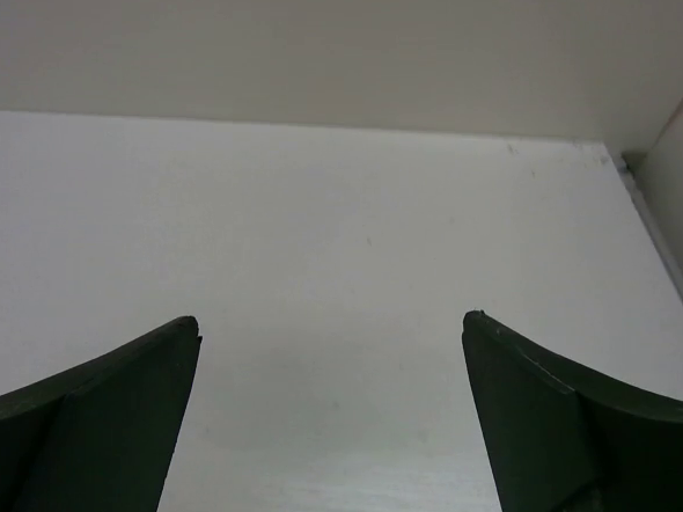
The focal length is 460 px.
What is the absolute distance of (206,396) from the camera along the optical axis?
0.307 metres

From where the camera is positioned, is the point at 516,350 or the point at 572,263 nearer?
the point at 516,350

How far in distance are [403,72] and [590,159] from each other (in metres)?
0.217

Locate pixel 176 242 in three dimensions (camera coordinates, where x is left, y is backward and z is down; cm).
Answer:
(14.1, -39.4, -1.1)

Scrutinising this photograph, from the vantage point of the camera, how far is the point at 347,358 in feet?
1.069

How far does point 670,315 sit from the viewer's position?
13.85 inches

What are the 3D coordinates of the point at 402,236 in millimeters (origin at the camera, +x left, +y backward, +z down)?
(-53, -400, -17)

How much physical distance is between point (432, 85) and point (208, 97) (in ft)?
0.785

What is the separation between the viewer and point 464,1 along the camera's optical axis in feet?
1.341

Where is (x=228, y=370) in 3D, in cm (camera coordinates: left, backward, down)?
(7.9, -31.9, 8.0)

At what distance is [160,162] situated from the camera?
461mm

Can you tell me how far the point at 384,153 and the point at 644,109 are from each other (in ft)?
0.913

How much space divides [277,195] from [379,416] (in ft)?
0.743

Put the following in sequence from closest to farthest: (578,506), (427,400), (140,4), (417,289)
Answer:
1. (578,506)
2. (427,400)
3. (417,289)
4. (140,4)

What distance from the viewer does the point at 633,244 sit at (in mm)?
399

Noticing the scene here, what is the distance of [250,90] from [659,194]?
45.5cm

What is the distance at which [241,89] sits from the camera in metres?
0.490

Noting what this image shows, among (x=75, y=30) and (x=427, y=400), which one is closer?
(x=427, y=400)

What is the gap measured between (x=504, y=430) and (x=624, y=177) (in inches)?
19.10

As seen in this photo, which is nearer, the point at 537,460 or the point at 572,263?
the point at 537,460

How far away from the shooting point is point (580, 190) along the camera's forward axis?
0.445 m

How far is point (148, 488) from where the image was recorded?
0.112 metres

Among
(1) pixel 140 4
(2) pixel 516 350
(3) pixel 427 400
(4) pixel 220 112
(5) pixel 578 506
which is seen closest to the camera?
(5) pixel 578 506
